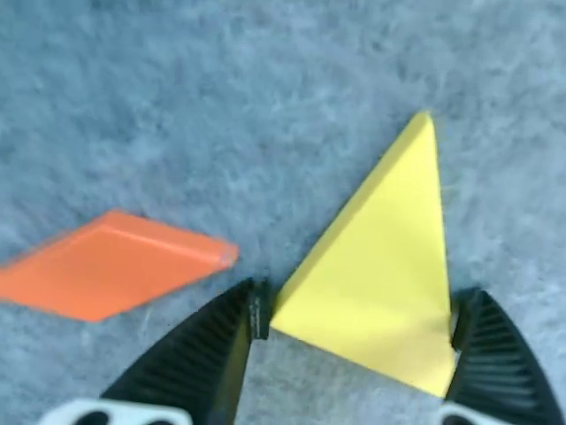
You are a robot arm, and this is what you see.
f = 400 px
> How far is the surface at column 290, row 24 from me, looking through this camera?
approximately 7.9 cm
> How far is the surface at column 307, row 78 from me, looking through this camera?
approximately 8.3 cm
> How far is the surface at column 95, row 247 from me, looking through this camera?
approximately 9.8 cm
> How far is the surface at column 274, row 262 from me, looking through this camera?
approximately 10.8 cm
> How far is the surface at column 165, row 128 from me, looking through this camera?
approximately 9.1 cm
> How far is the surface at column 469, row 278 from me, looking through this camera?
approximately 10.8 cm
